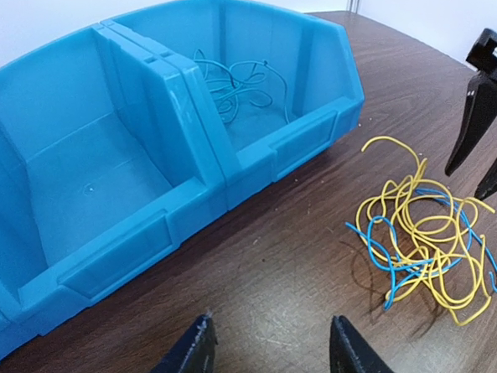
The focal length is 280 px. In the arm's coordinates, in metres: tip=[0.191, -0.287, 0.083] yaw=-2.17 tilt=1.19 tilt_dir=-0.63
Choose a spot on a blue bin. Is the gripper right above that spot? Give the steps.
Blue bin: at (259, 146)
Where the gripper would land: (264, 358)
Error right in the image ≈ -0.007 m
Error up in the image ≈ 0.120 m
Image right, in the arm's axes = (cos(yaw), sin(yaw)) = (cos(-2.17), sin(-2.17)) = (-0.564, -0.826)
Image up, in the arm's axes = (-sin(yaw), cos(yaw)) = (0.826, -0.564)
Move = error right · image right + error up · image up = -0.007 · (-0.564, -0.826) + 0.120 · (0.826, -0.564) = (0.103, -0.062) m
New position = tip + move = (0.191, -0.287) + (0.103, -0.062) = (0.294, -0.349) m
Length of the move = √(0.103² + (-0.062)²) = 0.120 m
Lined up (within 0.02 m)? 0.120 ≥ 0.02, so no
